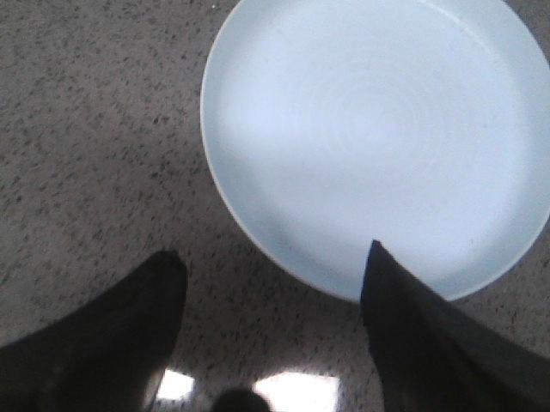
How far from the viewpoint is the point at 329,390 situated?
0.195 m

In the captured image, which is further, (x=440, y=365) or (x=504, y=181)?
(x=504, y=181)

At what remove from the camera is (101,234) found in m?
0.203

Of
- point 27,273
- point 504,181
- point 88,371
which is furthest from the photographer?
point 504,181

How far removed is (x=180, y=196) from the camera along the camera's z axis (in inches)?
8.34

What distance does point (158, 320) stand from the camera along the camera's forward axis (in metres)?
0.100

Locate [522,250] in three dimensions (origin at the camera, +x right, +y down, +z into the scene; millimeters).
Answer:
(119, 31, 205)

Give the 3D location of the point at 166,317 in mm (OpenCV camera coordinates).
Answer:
(-27, 32, 105)

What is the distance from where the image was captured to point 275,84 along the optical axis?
231 millimetres

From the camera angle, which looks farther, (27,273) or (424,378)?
(27,273)

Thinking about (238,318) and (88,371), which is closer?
(88,371)

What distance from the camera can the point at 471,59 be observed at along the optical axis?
246 millimetres

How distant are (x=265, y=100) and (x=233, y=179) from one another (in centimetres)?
5.1

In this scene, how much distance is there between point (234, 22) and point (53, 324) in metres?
0.178

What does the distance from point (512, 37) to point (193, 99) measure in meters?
0.182

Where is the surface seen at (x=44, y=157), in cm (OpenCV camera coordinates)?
(-11.4, -1.5, 21.0)

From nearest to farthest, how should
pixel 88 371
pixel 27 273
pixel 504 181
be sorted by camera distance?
pixel 88 371, pixel 27 273, pixel 504 181

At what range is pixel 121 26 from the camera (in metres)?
0.232

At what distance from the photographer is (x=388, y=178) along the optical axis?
222 mm

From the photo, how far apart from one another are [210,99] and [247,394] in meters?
0.138

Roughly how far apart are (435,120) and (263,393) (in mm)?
166

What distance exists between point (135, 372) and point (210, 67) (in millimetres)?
154

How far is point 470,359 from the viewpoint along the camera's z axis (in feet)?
0.230
